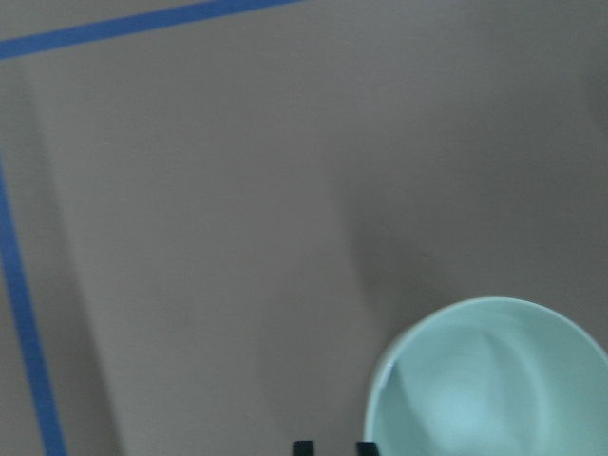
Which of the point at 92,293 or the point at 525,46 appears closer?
the point at 92,293

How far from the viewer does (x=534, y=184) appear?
0.810ft

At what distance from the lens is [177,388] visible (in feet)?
0.722

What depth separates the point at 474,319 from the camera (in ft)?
0.746

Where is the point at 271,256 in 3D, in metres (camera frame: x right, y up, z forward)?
(-0.017, -0.013, 0.231)

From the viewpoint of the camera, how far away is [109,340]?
22.0cm

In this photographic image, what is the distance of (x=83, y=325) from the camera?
0.220 metres

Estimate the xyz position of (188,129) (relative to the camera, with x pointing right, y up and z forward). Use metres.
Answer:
(-0.061, 0.053, 0.234)

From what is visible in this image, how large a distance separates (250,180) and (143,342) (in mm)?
98

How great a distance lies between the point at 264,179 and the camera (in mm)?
235

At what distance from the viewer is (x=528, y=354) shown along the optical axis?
8.87 inches

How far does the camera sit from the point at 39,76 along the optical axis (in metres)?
0.230

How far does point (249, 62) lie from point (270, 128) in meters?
0.039

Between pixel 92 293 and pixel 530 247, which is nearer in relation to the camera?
pixel 92 293

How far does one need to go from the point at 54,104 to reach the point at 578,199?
0.947 feet

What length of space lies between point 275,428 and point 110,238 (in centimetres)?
12.7

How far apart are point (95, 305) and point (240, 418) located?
0.302ft

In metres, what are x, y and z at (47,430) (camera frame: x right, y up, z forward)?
(-0.124, -0.097, 0.213)

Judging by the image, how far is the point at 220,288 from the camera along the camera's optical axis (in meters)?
0.227

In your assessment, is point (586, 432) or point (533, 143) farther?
point (533, 143)

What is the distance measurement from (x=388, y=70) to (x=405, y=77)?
0.41 inches
